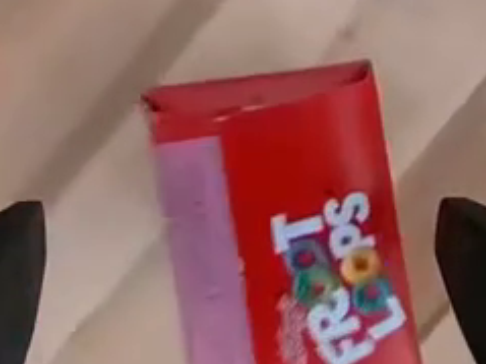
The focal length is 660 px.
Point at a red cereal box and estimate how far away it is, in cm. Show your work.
Position in the image: (291, 269)
Edge pixels: (177, 290), (401, 254)
Span in pixels = sqrt((401 - 177)^2 + (290 - 254)^2) = 227 px
Physical span ≈ 3.8 cm
Depth = focal length * physical span / span in pixels = 660 * 3.8 / 227 = 11.0 cm
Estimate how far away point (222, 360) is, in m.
0.109
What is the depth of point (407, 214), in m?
0.230
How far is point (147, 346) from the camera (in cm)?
23.6
